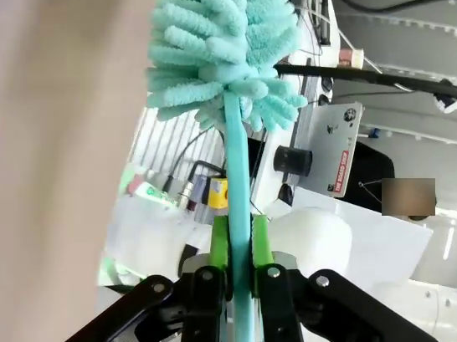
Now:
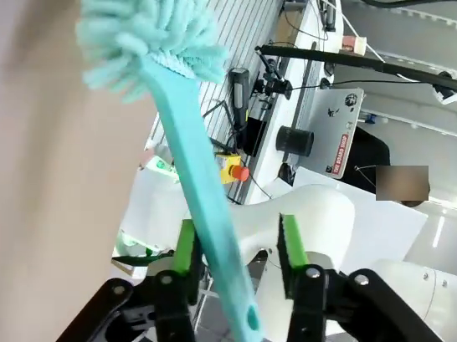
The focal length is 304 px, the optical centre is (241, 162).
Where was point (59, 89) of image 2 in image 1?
[28, 118]
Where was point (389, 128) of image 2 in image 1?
[393, 141]
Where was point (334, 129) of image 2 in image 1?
[334, 146]
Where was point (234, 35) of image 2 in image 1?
hidden
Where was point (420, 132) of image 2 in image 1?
[425, 143]
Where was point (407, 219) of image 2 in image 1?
[411, 235]
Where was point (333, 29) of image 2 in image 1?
[328, 44]
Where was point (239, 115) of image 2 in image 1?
hidden
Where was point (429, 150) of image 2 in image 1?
[435, 161]
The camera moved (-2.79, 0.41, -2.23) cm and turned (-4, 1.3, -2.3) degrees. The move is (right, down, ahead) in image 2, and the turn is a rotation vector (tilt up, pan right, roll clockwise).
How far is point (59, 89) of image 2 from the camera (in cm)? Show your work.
Same point in image 1: (28, 118)
Lens distortion: too large to triangulate
Estimated depth ≈ 23.8 cm
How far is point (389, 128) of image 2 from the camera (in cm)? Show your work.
Same point in image 1: (393, 141)
Lens distortion: too large to triangulate
Estimated depth ≈ 250.4 cm
